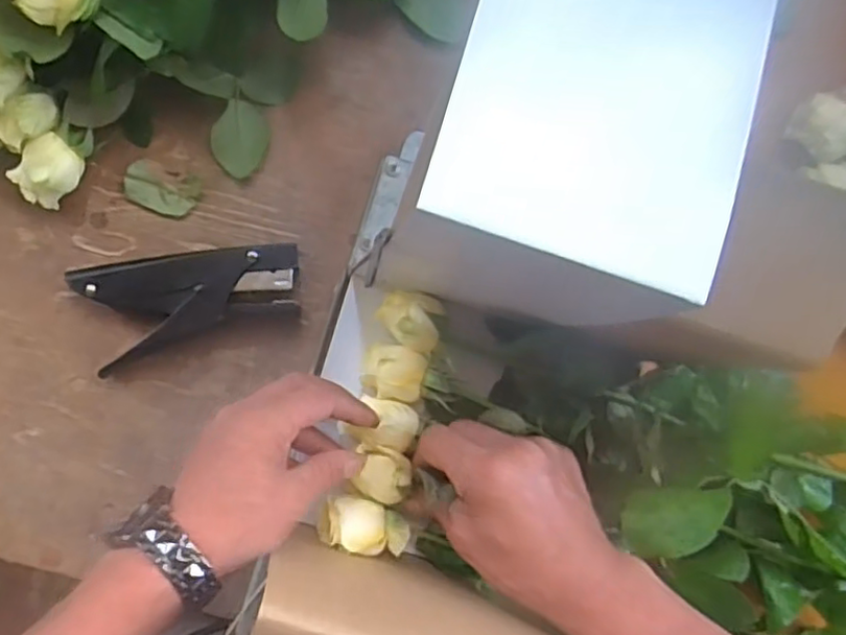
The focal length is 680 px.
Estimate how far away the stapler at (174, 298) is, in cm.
47.1
